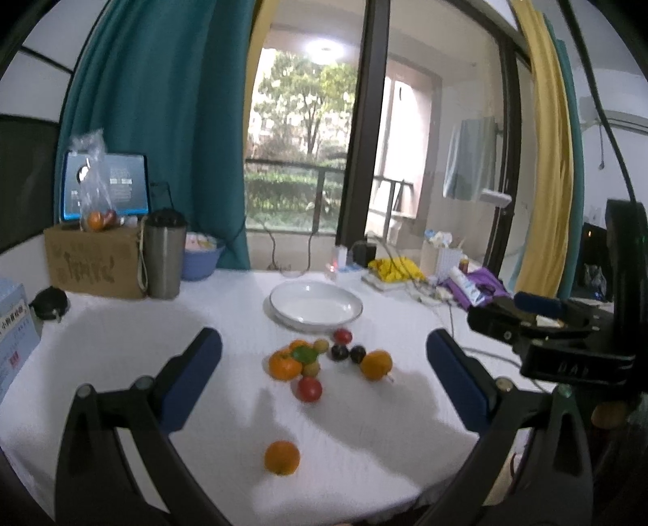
The vector from the stem at <389, 378> to the empty white plate at <316, 304> has a length of 0.233 m.
The estimated distance from the green leaf at <302, 354> to the surface at <272, 148> is 0.617 m.
distance from the surface at <130, 384> to the surface at <254, 296> is roughly 0.323 m
In the real scene, the surface at <370, 192> and the surface at <331, 342> are separated by 0.495 m, point to point.
The camera's distance to the surface at <331, 342> is greater than its distance to the stem at <389, 378> by 0.075 m.
The z-distance from the camera to the empty white plate at <316, 304> is 0.507 m.
The range from the camera to the green leaf at <302, 354> is 0.304 m.
A string stretched from the surface at <207, 336> to the surface at <473, 83> would measure 1.302 m.
